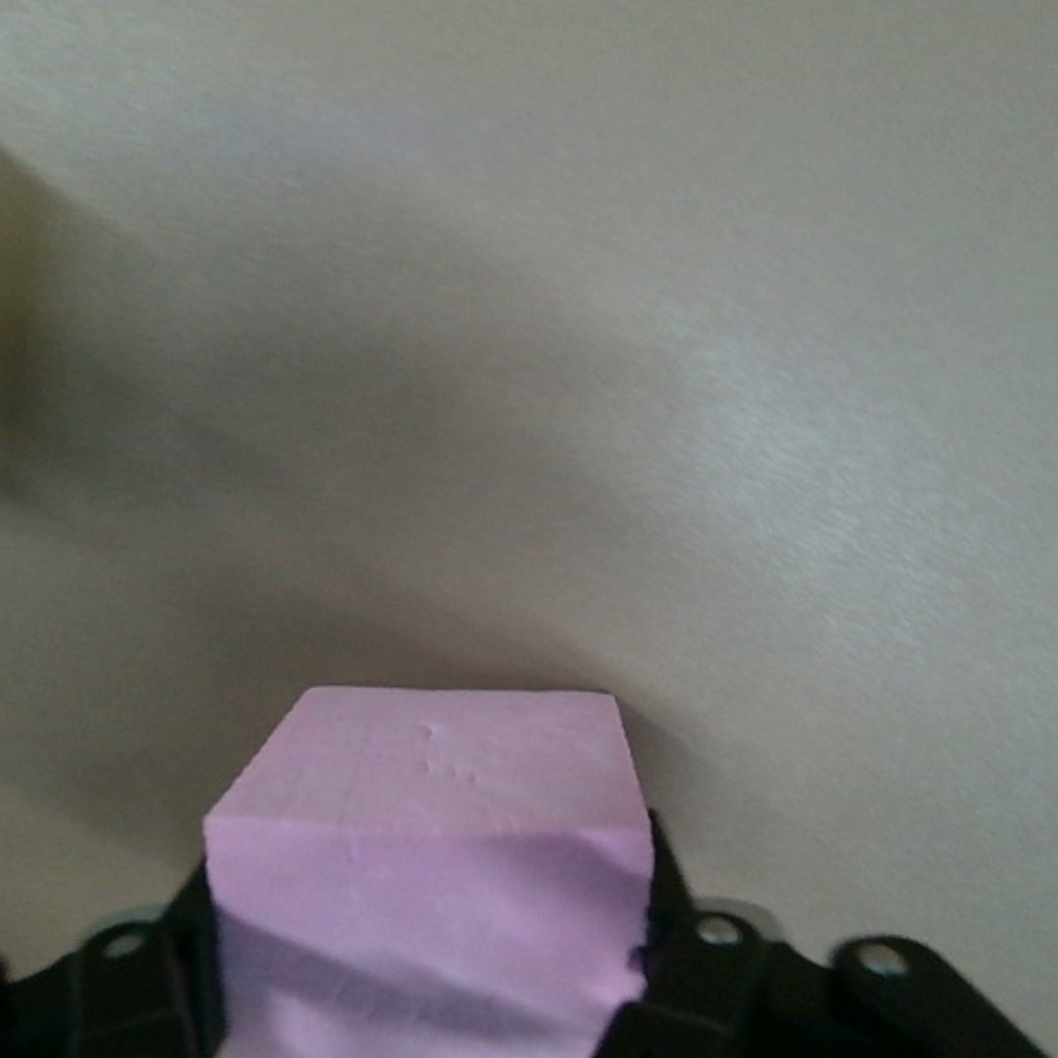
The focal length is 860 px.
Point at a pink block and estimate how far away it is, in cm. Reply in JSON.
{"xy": [433, 858], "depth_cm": 11.8}
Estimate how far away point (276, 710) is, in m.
0.176
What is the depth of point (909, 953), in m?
0.103
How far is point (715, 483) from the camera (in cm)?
16.5
